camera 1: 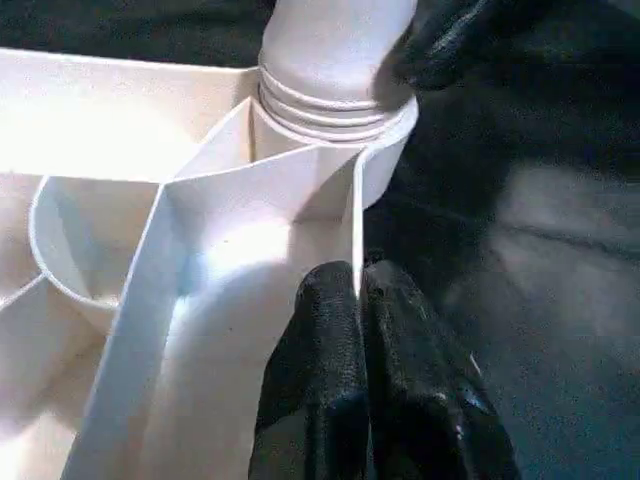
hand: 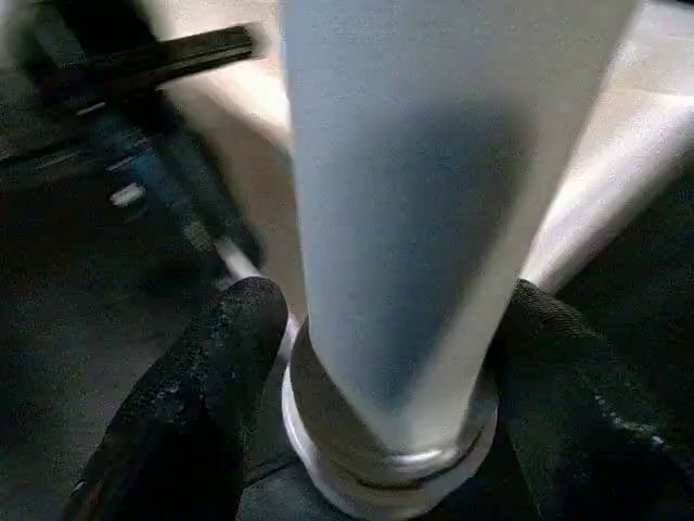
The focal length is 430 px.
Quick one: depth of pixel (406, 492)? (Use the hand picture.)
roughly 3.5 in
